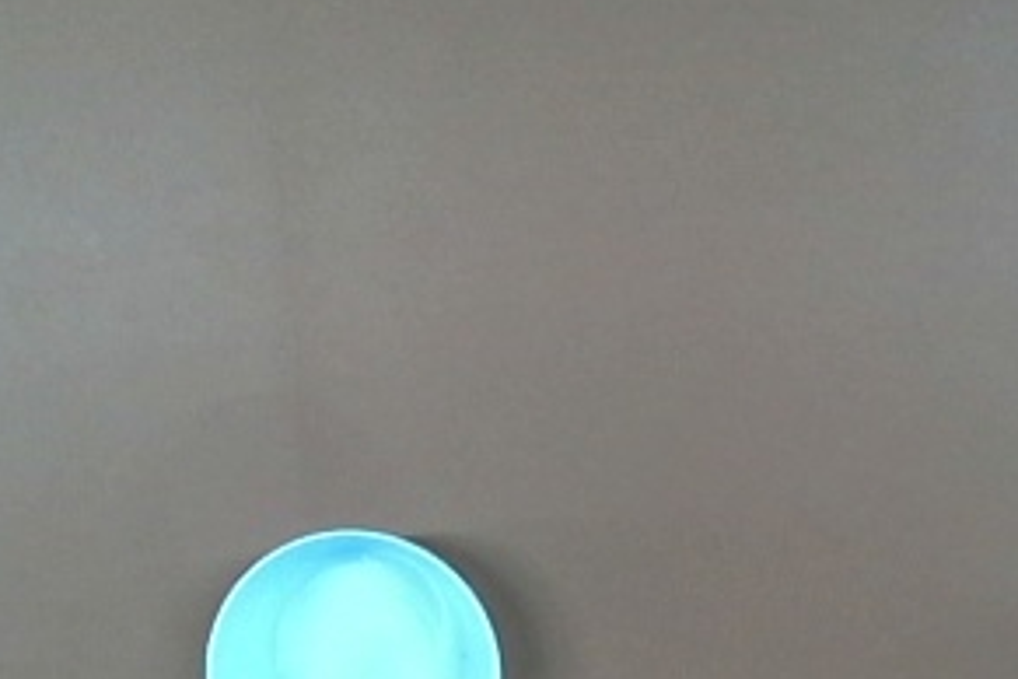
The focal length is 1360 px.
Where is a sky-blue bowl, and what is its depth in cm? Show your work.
Location: (355, 649)
Opposite edges: (208, 675), (498, 675)
Apparent size = 498 - 208 = 290 px
Physical size ≈ 12.1 cm
Depth = focal length × physical size / apparent size = 1360 × 12.1 / 290 = 56.7 cm
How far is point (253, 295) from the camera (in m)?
0.574
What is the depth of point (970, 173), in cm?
55.5
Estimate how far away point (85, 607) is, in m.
0.591
